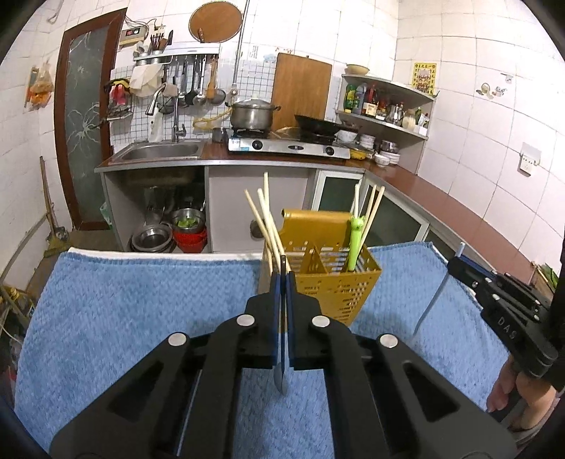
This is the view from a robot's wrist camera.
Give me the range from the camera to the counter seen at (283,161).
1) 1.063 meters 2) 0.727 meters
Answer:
1) 1.063 meters
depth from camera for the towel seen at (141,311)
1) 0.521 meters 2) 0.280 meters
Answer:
2) 0.280 meters
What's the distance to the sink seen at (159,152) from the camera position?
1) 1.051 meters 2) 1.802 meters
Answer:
1) 1.051 meters
